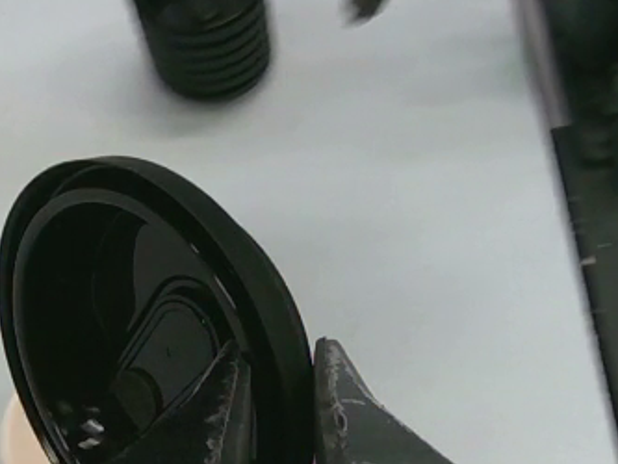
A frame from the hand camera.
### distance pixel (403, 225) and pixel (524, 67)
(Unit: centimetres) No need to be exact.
About 15 cm

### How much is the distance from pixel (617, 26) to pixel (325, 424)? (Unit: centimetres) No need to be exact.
About 42 cm

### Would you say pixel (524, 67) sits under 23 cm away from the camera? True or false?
False

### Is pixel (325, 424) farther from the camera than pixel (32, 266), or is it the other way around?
Pixel (32, 266)

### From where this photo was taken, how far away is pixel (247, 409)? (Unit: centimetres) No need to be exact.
About 12 cm

